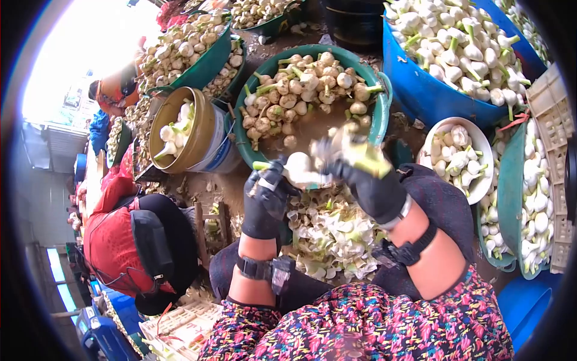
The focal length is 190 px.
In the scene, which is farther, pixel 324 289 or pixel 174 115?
pixel 174 115

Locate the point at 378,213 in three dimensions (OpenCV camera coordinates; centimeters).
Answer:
(9.9, 4.3, 21.3)

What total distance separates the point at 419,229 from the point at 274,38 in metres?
1.130

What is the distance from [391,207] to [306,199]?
20.00 inches

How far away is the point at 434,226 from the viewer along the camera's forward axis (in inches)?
7.67

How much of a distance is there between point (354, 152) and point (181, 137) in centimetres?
60.2

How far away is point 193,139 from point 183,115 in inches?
6.59

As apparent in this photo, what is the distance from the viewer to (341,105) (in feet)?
2.010

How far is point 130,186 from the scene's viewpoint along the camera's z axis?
628mm

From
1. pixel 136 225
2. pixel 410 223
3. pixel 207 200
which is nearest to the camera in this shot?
pixel 410 223

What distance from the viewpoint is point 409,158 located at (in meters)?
0.583

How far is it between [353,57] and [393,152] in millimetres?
383

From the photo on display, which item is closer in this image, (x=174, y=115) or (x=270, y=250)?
(x=270, y=250)

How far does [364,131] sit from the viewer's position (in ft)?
1.963

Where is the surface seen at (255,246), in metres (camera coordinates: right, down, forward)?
(-0.070, 0.108, 0.280)

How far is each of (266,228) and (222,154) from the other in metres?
0.468

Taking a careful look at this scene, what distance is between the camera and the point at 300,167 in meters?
0.277

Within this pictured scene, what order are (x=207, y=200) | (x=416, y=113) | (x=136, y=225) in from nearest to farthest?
1. (x=136, y=225)
2. (x=416, y=113)
3. (x=207, y=200)

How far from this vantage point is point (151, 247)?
1.415 feet

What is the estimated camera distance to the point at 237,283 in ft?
0.886

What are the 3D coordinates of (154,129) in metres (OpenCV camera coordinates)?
(-0.571, -0.197, 0.553)

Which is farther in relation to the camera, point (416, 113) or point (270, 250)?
point (416, 113)

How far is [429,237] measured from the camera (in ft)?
0.616
